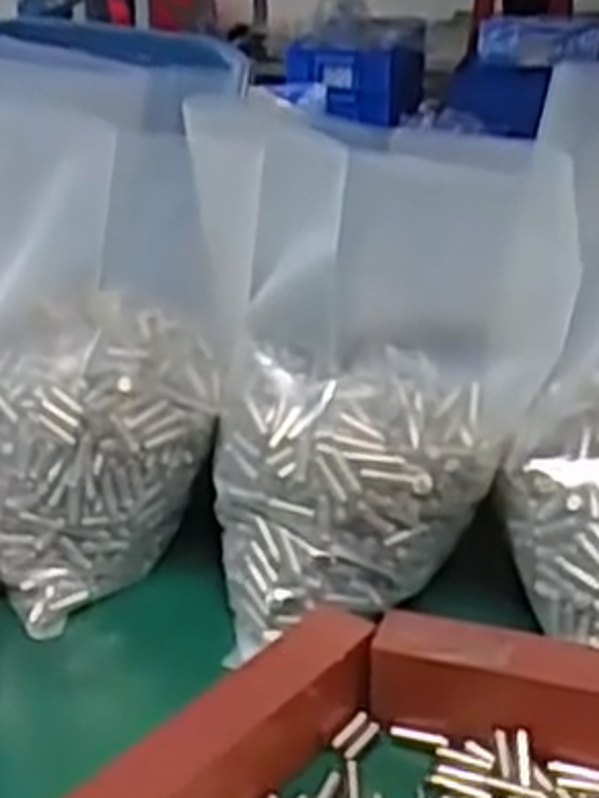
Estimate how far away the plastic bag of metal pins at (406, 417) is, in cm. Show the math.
Opposite edges: (230, 101), (230, 666)
True size ≈ 23.3 cm
Size in the image = 666 − 101 = 565 px
Focal length ≈ 1300 px
Distance from the camera = focal length × true size ÷ size in the image = 1300 × 23.3 ÷ 565 = 53.6 cm
